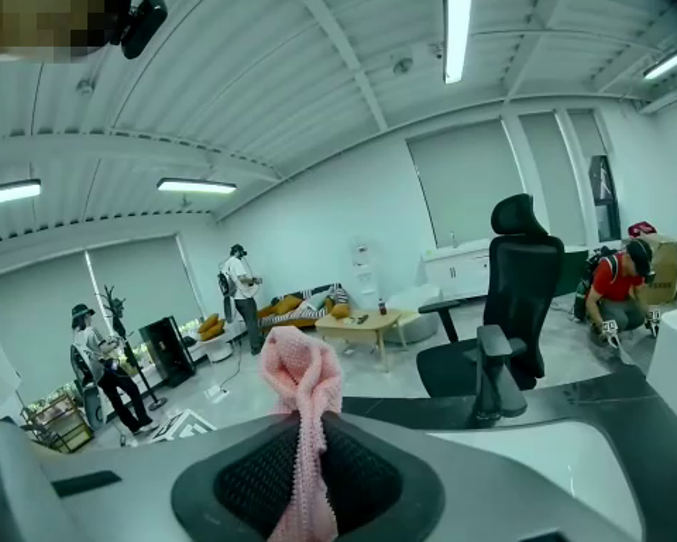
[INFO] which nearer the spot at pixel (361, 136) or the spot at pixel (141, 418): the spot at pixel (141, 418)
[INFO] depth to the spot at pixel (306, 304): 346 centimetres
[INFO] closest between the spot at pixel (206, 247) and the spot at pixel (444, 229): the spot at pixel (444, 229)
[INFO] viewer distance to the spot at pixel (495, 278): 103 centimetres
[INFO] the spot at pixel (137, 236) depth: 269 centimetres
